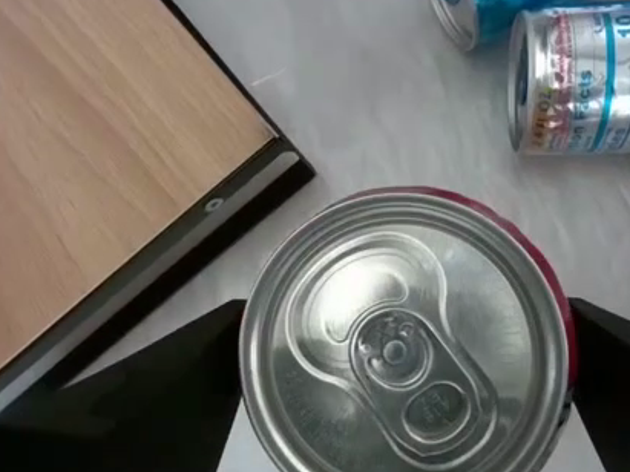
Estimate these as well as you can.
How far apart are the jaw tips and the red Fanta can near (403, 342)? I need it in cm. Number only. 2.7
